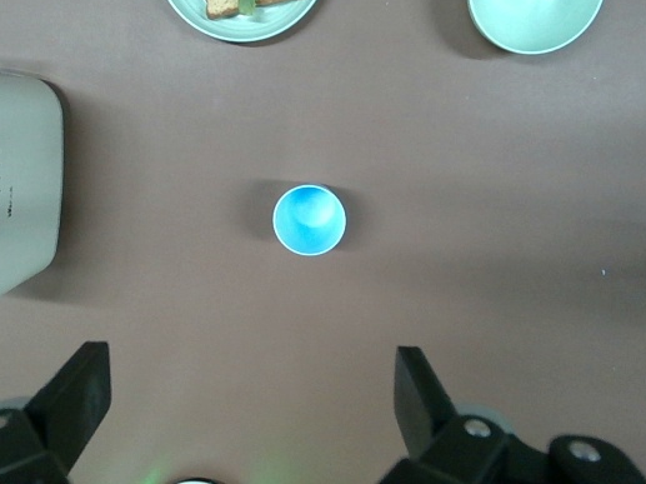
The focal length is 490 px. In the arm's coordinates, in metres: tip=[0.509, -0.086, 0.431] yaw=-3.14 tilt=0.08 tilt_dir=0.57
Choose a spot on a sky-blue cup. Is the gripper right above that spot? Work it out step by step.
Sky-blue cup: at (309, 219)
Where the gripper would land: (300, 193)
Error right in the image ≈ 0.010 m
Error up in the image ≈ -0.033 m
Image right, in the arm's axes = (cos(yaw), sin(yaw)) = (cos(-3.14), sin(-3.14)) = (-1.000, -0.002)
Image up, in the arm's axes = (-sin(yaw), cos(yaw)) = (0.002, -1.000)
Move = error right * image right + error up * image up = 0.010 * (-1.000, -0.002) + (-0.033) * (0.002, -1.000) = (-0.010, 0.033) m
Goal = tip + move = (0.509, -0.086) + (-0.010, 0.033) = (0.499, -0.053) m
Length of the move = sqrt((-0.010)^2 + 0.033^2) = 0.034 m
Lined up (within 0.02 m)? 0.034 >= 0.02, so no
